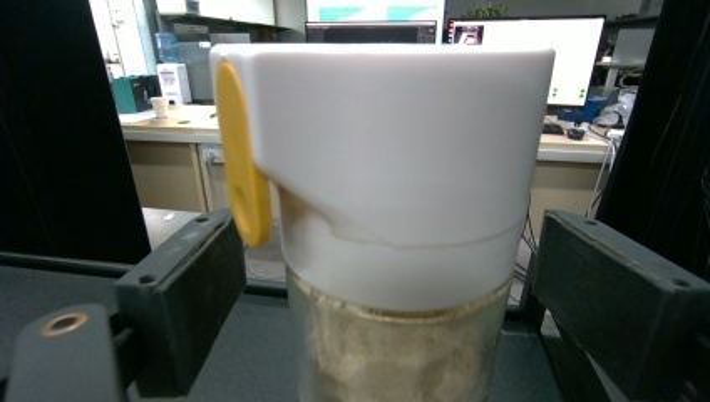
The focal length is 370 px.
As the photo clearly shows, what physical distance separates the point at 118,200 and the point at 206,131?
402 millimetres

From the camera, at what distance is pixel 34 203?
45.17 inches

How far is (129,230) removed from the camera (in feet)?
4.175

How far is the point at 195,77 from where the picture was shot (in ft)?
12.407

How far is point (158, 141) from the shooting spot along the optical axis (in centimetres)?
143.2

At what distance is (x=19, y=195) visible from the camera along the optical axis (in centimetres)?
113.9

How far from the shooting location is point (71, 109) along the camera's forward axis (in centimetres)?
106.2

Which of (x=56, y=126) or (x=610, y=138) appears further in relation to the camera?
(x=610, y=138)

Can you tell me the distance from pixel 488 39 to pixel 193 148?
1.349m

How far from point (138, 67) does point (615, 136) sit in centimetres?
392.9

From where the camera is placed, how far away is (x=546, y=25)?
1607mm

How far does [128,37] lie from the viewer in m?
3.423

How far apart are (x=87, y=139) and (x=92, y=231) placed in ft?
1.115

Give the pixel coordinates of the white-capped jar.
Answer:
(394, 220)

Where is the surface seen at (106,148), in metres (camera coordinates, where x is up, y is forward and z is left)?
(0.164, 1.127, 0.774)

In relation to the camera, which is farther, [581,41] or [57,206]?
[581,41]

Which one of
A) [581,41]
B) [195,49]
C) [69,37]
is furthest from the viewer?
[195,49]

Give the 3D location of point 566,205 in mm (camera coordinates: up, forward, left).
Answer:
(-17, 1464, -856)
